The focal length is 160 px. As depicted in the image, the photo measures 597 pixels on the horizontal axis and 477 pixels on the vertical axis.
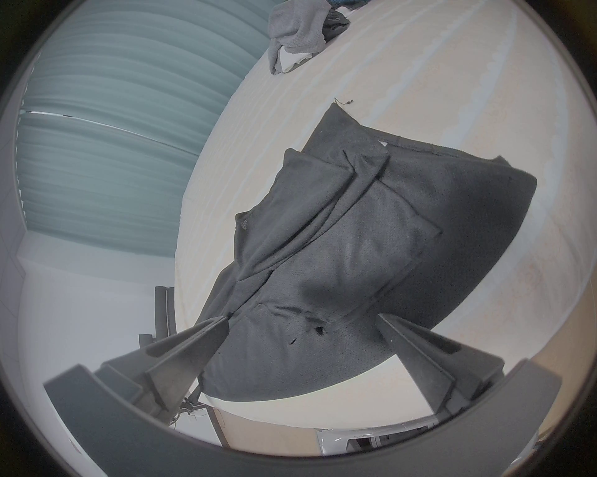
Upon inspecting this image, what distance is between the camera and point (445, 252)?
7.3 cm

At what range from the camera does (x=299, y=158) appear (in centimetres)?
16.2

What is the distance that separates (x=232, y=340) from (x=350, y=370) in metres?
0.191

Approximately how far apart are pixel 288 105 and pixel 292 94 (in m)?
0.032

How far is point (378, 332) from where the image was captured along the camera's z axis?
91 mm

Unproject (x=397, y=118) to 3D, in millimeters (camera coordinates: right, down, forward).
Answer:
(88, -106, 107)

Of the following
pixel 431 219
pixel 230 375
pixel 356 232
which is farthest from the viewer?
pixel 230 375

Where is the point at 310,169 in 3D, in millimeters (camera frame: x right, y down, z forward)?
(12, -66, 148)

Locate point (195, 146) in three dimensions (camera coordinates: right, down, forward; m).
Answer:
(-0.928, -0.834, 1.177)

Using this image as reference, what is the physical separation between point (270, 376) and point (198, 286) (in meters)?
0.362

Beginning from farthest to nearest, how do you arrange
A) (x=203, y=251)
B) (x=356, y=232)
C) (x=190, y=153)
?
(x=190, y=153) > (x=203, y=251) > (x=356, y=232)

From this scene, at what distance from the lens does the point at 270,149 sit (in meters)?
0.241

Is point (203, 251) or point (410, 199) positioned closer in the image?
point (410, 199)

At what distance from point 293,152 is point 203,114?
1480mm

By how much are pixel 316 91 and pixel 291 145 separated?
0.101 metres

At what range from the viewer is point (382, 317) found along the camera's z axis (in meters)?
0.083

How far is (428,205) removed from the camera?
82mm

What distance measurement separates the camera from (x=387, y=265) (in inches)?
3.71

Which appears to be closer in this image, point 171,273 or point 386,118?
point 386,118

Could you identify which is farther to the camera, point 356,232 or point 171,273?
point 171,273

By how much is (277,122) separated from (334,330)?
0.313 m

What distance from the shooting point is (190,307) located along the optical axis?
1.537 ft

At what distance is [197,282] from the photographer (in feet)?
1.387
